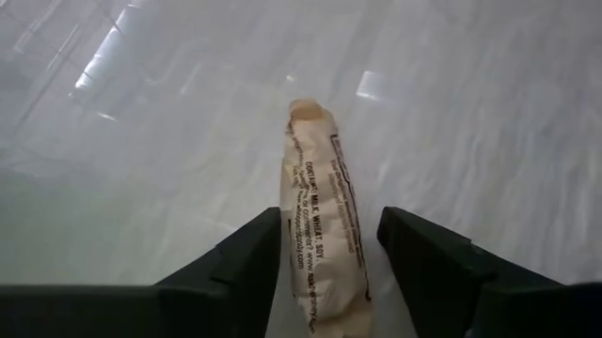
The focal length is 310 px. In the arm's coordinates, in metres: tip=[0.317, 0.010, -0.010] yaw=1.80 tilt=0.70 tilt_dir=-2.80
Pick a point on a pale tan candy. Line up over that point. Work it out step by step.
Pale tan candy: pixel (324, 245)
Where the gripper would land: (331, 225)
Error right in the image ~ -0.002 m
Error up in the image ~ -0.009 m
Image right, in the arm's axes = (cos(yaw), sin(yaw)) = (cos(1.80), sin(1.80)) = (-0.227, 0.974)
Image up, in the arm's axes = (-sin(yaw), cos(yaw)) = (-0.974, -0.227)
Move = error right * image right + error up * image up = -0.002 * (-0.227, 0.974) + (-0.009) * (-0.974, -0.227) = (0.009, 0.000) m
New position = tip + move = (0.317, 0.010) + (0.009, 0.000) = (0.326, 0.010) m
Length of the move = sqrt(0.009**2 + 0.000**2) = 0.009 m
Already lined up (within 0.02 m)? 0.009 < 0.02, so yes
